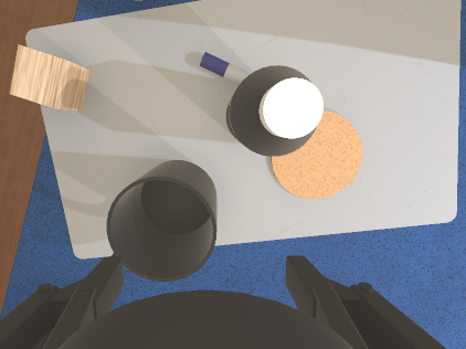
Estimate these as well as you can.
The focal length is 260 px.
Q1. Using the camera on my hand, how far up or down is the coaster at [321, 160] from where I point, in mm? Roughly is fine. Don't use digits.
A1. up by thirty-two millimetres

Q2. how far forward must the claw go to be level with the battery at [223, 69]
(in mm) Roughly is fine. Don't use digits.
A2. one hundred forty-nine millimetres

Q3. At what distance from the camera does the bottle at [278, 110] appear, in mm? Roughly is fine. Don't use digits.
A3. one hundred thirty-three millimetres

Q4. In the gripper's own coordinates, how far up or down is the block at [49, 80] from its approach axis, in mm? Roughly is fine. Don't use digits.
A4. up by one hundred eight millimetres

Q5. Report the distance the coaster at [321, 160] lies ahead of the fingertips along the gripper's heading. (in mm) Roughly is fine. Don't use digits.
A5. one hundred fifty-four millimetres

